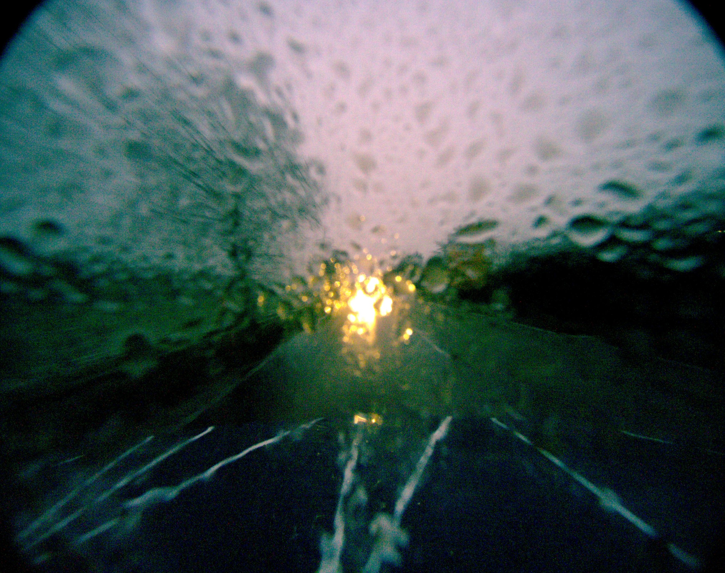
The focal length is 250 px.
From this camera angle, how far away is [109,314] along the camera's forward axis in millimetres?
40330

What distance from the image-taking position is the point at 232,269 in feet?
38.4

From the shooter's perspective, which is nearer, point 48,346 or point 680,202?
point 680,202

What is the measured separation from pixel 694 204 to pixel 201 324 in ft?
107

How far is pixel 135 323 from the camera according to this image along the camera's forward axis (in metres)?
27.1

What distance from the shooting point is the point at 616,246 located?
11016mm

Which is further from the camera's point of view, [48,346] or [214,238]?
[48,346]

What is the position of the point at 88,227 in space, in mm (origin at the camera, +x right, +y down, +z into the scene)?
(-9663, -2155, 8946)

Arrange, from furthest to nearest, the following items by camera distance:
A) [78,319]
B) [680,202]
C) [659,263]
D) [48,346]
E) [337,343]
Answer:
[78,319]
[48,346]
[659,263]
[680,202]
[337,343]

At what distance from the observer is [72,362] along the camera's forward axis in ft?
41.2

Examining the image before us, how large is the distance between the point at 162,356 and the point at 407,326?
462 inches

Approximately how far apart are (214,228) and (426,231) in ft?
55.6

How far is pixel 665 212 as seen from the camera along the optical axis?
9505 millimetres

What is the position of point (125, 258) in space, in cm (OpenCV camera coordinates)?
(-829, -105, 884)

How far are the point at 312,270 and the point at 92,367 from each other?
3508 cm

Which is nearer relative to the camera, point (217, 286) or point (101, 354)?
point (217, 286)

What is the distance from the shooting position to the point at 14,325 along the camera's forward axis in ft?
93.1

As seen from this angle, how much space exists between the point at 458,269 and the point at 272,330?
1679cm

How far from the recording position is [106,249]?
8.52 m

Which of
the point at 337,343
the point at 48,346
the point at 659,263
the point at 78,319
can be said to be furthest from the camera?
the point at 78,319

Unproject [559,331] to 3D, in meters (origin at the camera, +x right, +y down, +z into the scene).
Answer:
(6.38, 1.37, 8.30)

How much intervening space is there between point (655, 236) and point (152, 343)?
2672 centimetres

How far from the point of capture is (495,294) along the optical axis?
24.3 m
